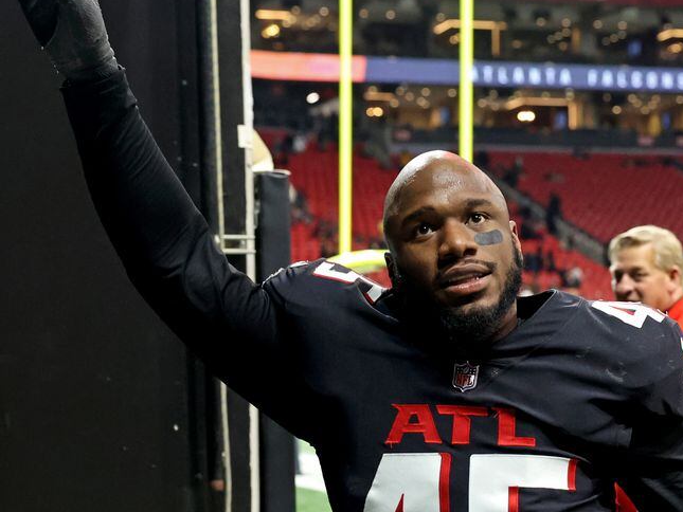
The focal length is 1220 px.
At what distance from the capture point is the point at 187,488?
2782mm

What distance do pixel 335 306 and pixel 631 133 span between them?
38.1 meters

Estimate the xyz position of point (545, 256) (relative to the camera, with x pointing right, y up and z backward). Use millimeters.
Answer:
(4957, -11, -29288)

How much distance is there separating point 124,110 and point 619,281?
2567mm

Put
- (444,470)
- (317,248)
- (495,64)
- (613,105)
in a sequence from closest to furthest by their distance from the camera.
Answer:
(444,470) → (317,248) → (495,64) → (613,105)

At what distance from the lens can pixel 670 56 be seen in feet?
127

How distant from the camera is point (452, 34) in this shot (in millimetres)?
40136

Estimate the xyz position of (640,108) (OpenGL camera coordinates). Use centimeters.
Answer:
(1083, 537, -4356)

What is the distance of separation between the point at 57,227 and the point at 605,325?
1275 millimetres

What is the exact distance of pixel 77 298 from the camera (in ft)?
8.83

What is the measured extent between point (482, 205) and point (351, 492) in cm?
49

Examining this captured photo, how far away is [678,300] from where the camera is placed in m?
4.01

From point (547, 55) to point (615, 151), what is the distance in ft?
13.4

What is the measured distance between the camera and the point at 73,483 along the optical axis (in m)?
2.67

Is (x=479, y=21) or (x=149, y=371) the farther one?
(x=479, y=21)

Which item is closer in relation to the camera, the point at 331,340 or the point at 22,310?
the point at 331,340

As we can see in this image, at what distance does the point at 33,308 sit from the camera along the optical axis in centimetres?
265

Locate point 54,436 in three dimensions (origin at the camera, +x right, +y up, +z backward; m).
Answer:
(-0.61, -0.39, -2.66)

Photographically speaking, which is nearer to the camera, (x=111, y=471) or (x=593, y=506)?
(x=593, y=506)

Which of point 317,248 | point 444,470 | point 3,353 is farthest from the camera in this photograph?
point 317,248

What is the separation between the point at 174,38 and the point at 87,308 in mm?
641

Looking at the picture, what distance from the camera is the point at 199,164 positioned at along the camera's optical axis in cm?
286

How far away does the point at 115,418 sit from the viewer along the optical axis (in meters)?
2.72
